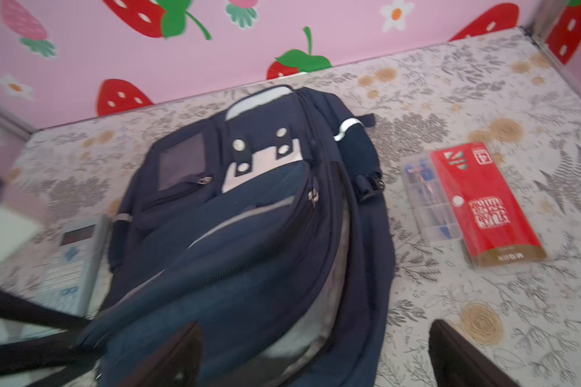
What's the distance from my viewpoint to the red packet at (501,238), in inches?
Somewhere near 10.8 in.
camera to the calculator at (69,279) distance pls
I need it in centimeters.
About 34.6 cm from the camera.
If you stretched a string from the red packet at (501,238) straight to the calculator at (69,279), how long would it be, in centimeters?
~59.4 cm
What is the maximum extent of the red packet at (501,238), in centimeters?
That's around 16.1 cm.
